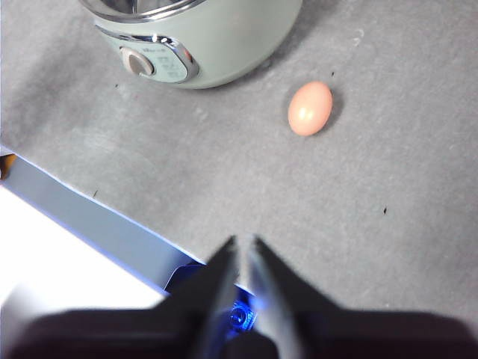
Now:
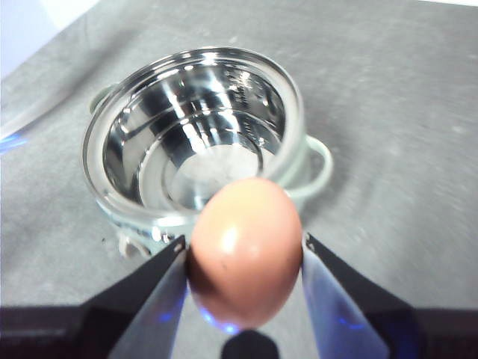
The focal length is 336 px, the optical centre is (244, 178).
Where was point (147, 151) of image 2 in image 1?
out of view
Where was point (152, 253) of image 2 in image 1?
[154, 65]
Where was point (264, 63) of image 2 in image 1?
out of view
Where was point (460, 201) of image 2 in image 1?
out of view
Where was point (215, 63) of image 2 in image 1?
out of view
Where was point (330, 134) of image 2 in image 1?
out of view
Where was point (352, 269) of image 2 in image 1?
on the gripper
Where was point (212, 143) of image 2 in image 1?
out of view
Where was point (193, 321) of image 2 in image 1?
[205, 136]
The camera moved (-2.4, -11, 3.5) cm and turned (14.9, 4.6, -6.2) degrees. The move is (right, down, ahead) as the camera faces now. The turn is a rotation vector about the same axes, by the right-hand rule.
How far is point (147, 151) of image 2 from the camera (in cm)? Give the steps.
Same point in image 1: out of view, so can't triangulate
Depth ≈ 44.6 cm
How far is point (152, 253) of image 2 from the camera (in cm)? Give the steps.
Same point in image 1: (154, 65)
Lens distortion: small
Without the rotation = (154, 65) rotated by (-14.9, -4.6, 6.2) degrees = (138, 145)
Disparity in y = 145 − 253 = -108 px
Pixels from centre = 145 − 178 = -33 px
Depth = (focal length × move down − pixels from centre × move ahead) ÷ disparity = (336 × (-11) − (-33) × 3.5) ÷ (-108) = (-3696 − (-115.5)) ÷ (-108) = -3580.5 ÷ (-108) = 33.2 cm
